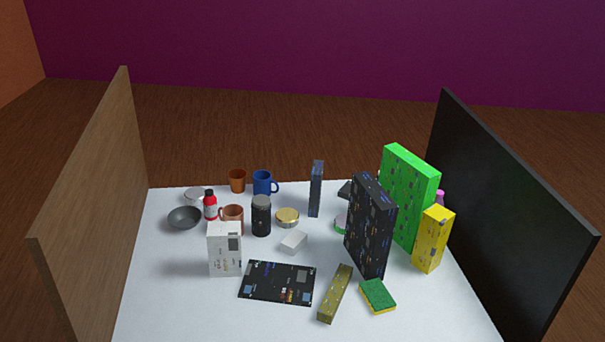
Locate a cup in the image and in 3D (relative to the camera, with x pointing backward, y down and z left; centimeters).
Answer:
[237, 180], at (-161.6, 3.6, 24.0)

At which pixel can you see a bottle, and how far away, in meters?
[210, 205], 1.489 meters

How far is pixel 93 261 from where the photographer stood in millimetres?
1007

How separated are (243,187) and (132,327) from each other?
65.4 cm

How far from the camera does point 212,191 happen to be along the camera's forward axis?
148.4 centimetres

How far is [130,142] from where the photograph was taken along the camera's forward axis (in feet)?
4.609

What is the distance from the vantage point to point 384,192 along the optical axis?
1.226m

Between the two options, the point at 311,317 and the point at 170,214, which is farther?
the point at 170,214

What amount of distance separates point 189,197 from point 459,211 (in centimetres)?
96.2

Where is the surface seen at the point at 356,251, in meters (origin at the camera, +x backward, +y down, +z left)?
(-1.359, 0.251, -0.169)

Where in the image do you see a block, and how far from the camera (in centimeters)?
(293, 242), 140.1 centimeters

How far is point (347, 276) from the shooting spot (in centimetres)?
128.9

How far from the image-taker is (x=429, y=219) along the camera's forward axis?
1.274 meters

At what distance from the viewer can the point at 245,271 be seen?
1323 mm

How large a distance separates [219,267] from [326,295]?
0.327 m

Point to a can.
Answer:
(287, 218)

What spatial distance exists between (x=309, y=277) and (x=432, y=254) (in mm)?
379

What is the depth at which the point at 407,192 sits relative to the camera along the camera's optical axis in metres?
1.358

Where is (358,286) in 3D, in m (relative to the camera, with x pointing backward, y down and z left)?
(-1.296, 0.346, -0.167)

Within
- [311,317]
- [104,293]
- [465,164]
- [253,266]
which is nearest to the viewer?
[104,293]

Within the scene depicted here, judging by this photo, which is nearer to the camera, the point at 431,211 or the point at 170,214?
the point at 431,211
